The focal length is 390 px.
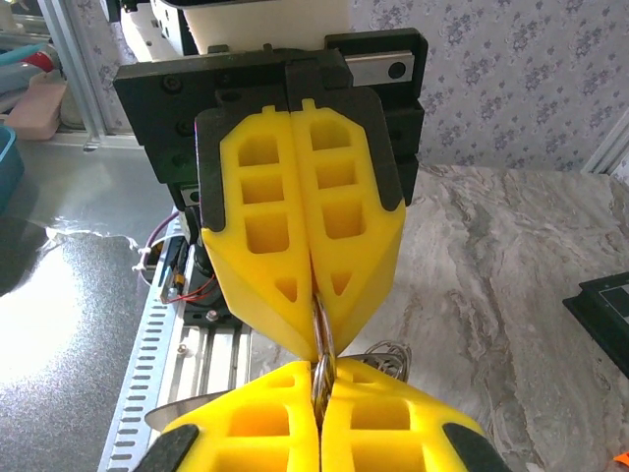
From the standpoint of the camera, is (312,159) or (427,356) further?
(427,356)

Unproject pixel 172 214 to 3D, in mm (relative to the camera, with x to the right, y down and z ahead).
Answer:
(-209, -32, 559)

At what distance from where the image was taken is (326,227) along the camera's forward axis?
98mm

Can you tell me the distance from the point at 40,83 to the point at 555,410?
1005 millimetres

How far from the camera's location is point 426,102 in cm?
71.1

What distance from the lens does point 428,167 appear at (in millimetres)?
732

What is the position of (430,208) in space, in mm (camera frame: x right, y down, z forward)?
(195, -46, 649)

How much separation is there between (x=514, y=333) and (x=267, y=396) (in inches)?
19.85

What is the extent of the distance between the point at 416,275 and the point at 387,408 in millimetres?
489

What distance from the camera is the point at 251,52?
0.122 metres

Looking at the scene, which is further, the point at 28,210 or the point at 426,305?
the point at 28,210

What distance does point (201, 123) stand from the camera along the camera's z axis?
106 mm

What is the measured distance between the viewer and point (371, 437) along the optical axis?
0.060 metres

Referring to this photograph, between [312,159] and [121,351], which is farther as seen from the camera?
[121,351]

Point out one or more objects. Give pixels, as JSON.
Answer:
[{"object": "flat silvery blade", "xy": [181, 413]}]

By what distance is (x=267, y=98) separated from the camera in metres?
0.112

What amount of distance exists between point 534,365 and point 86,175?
700 millimetres

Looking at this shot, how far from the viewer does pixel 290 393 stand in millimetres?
75
